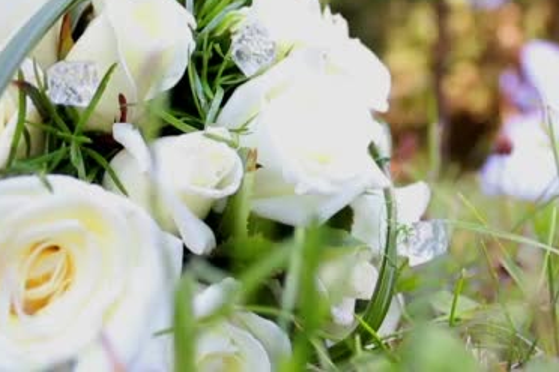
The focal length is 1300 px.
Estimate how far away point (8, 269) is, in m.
0.431
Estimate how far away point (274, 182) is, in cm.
48.6
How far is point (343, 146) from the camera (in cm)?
48.8
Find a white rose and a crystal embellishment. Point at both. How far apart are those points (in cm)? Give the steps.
White rose: pixel (304, 140), depth ~ 48.0 cm
Crystal embellishment: pixel (253, 47), depth ~ 49.6 cm
Difference in the image plane ~ 4.1 cm
Depth difference = 49.6 - 48.0 = 1.6 cm
Total distance = sqrt(difference in the image plane**2 + depth difference**2) = sqrt(4.1**2 + 1.6**2) = 4.4 cm
